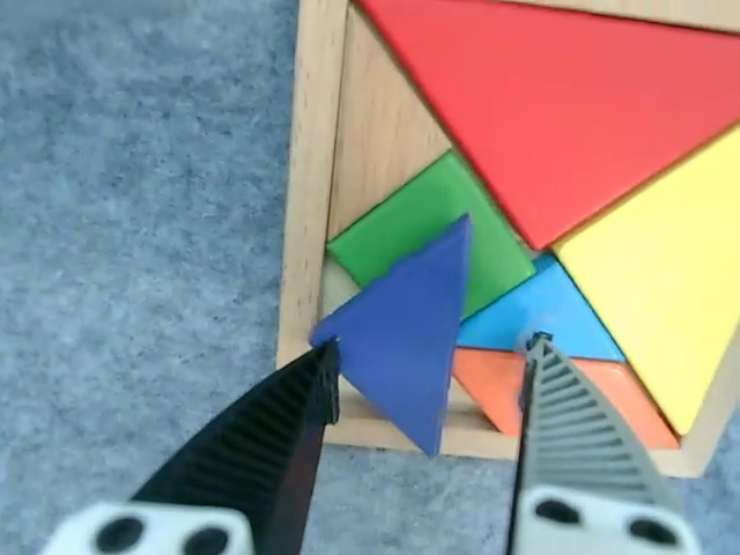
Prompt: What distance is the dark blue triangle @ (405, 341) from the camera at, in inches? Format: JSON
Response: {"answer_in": 4.5}

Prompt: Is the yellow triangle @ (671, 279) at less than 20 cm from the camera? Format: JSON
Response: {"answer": true}

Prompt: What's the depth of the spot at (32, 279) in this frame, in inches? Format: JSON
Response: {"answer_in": 5.3}

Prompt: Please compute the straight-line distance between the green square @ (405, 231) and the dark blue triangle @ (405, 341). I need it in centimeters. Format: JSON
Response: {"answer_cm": 2.4}

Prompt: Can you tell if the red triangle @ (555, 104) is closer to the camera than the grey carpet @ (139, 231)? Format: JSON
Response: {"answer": true}

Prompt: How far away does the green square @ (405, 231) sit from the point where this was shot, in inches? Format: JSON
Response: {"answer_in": 4.6}

